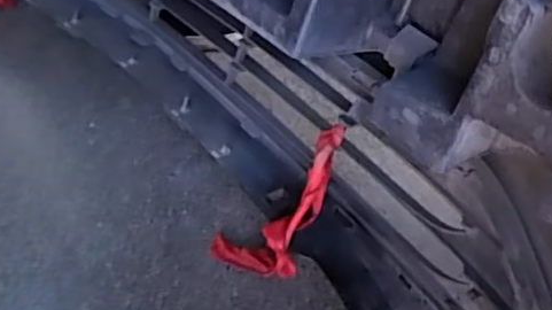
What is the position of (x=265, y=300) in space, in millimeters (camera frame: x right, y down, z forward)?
(-8, 132, 634)

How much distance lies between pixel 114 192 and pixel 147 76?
5.12 inches

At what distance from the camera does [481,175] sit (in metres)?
0.49

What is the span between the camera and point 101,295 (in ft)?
2.17

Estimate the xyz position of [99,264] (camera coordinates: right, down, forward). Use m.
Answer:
(-0.167, 0.104, 0.679)

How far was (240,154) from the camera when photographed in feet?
2.25

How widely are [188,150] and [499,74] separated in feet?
1.41

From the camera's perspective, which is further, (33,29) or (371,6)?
(33,29)

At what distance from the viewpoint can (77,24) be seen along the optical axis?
0.82 meters

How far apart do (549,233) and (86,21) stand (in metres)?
0.58

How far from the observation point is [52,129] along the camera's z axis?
77.9 cm

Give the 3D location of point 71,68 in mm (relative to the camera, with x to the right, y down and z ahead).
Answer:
(-240, -103, 834)

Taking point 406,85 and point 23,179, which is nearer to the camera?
point 406,85

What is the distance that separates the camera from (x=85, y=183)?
2.402ft

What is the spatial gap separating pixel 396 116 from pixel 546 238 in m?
0.15

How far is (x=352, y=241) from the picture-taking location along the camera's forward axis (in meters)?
0.61

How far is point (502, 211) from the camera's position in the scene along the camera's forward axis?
0.48 metres

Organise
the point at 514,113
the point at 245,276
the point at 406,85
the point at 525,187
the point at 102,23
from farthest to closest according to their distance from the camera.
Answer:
the point at 102,23
the point at 245,276
the point at 525,187
the point at 406,85
the point at 514,113

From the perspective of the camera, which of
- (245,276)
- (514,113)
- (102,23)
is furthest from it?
(102,23)

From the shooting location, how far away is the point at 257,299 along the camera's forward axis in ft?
2.09

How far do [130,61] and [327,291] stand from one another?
1.101 feet

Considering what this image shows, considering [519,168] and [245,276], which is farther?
[245,276]

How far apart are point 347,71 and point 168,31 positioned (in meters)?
0.26
